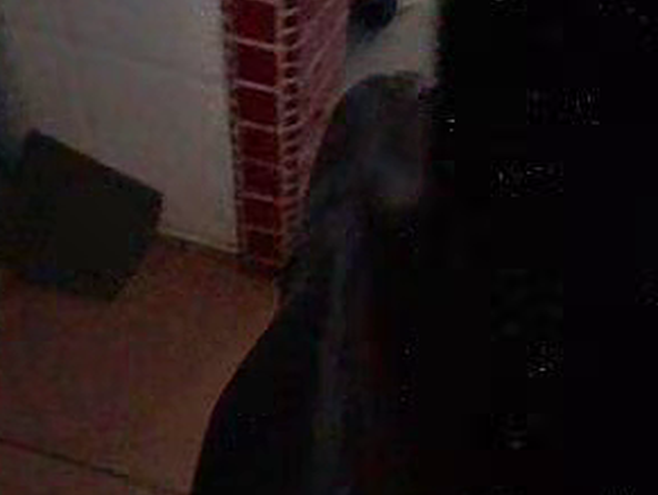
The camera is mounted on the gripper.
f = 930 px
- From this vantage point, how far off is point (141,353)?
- ~96.6cm
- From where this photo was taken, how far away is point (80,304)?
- ~100.6cm
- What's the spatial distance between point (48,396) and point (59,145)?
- ~27.2cm
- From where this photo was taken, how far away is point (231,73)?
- ~84.8cm
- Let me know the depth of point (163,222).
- ~105.7cm
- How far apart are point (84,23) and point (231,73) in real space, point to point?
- ~15.9cm
